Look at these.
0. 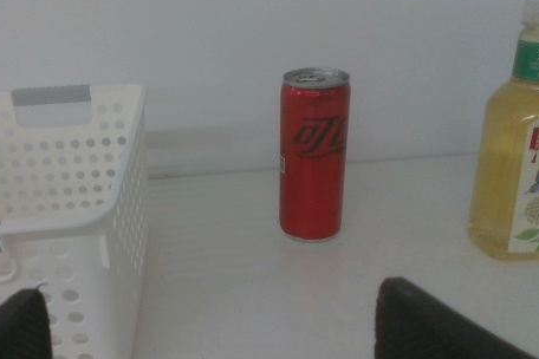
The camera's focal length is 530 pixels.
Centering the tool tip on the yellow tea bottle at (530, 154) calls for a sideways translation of 24cm right.
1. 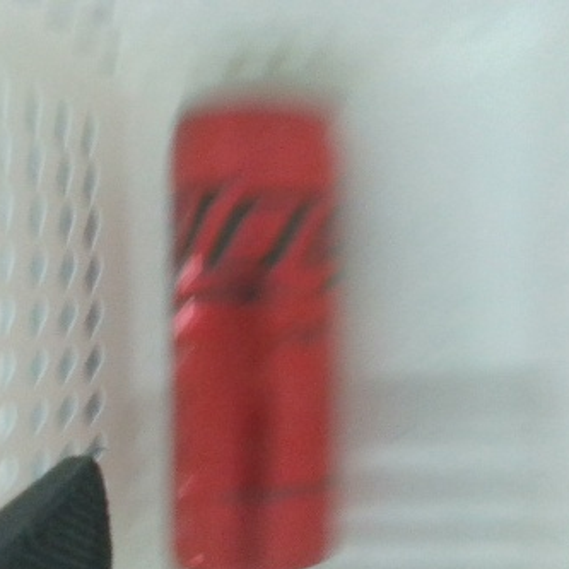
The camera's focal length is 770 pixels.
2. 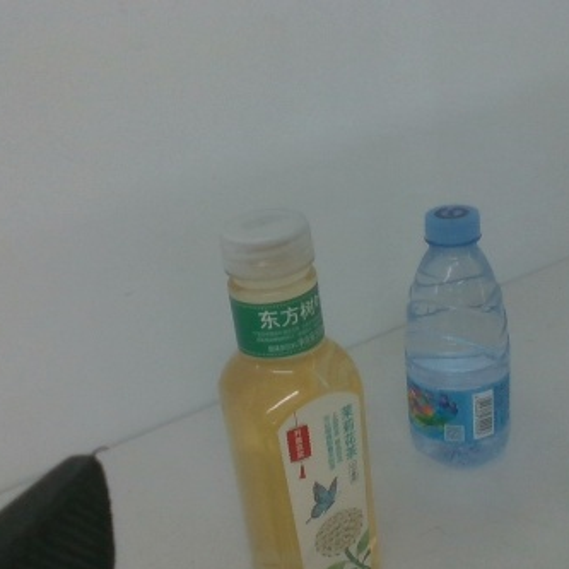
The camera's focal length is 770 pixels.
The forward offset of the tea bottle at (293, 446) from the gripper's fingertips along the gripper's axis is 20cm.
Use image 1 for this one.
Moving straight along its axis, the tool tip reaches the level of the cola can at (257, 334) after 10cm.
